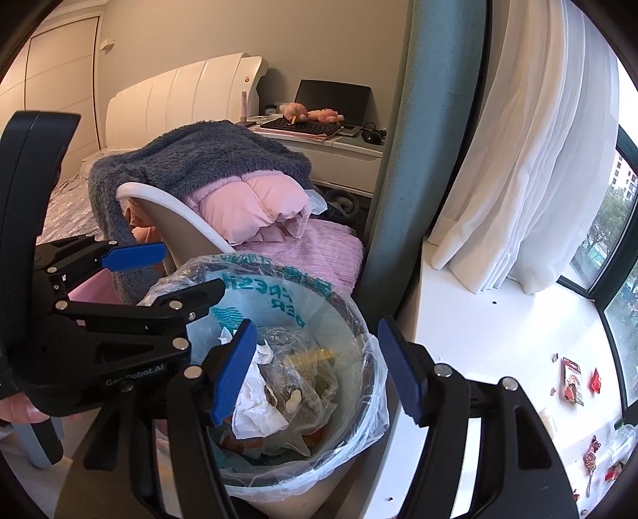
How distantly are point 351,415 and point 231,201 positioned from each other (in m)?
0.339

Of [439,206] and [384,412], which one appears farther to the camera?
[439,206]

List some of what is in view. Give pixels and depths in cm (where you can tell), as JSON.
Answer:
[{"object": "white chair", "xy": [175, 228], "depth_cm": 35.9}, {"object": "red-and-white wrapper", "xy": [572, 379]}, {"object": "clear printed bag", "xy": [274, 296]}, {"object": "blue fleece", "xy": [199, 156], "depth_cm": 37.1}]

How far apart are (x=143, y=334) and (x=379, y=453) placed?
297 millimetres

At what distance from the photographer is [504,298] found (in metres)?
0.424

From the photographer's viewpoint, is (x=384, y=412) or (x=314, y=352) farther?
(x=314, y=352)

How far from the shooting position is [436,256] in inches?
18.77

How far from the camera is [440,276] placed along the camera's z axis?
1.516ft

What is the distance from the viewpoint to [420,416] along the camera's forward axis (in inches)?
2.58

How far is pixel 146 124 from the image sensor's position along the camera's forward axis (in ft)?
3.741

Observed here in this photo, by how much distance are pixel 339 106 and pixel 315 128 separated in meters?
0.302

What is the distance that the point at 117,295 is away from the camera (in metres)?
0.372

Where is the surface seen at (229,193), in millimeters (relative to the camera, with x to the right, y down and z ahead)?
(-142, -116, 371)

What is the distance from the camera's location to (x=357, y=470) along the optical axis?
0.896 feet

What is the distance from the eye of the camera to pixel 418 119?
0.360m

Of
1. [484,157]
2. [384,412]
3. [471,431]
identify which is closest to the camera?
[384,412]

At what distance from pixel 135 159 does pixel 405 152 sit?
543 mm

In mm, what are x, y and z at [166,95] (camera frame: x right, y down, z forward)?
(-908, -1022, 1003)
